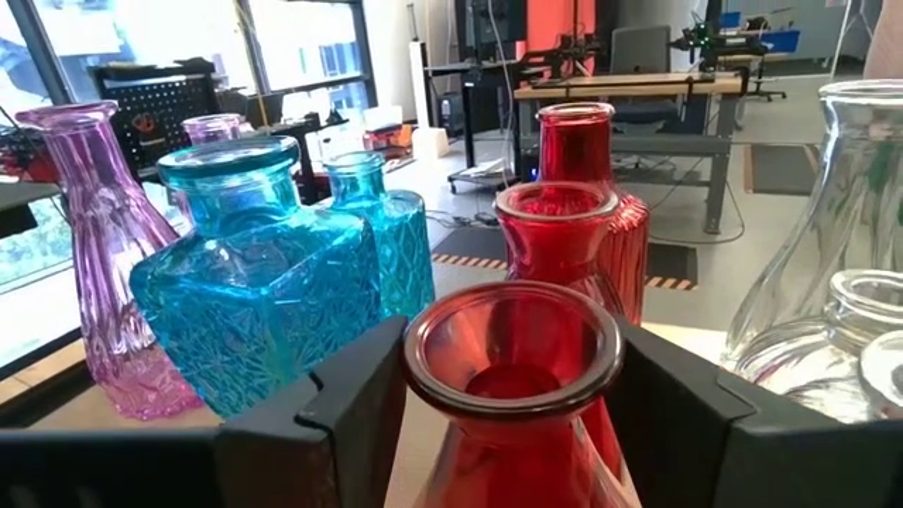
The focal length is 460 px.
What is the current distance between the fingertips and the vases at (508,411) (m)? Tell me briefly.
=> Looks like 0.036 meters.
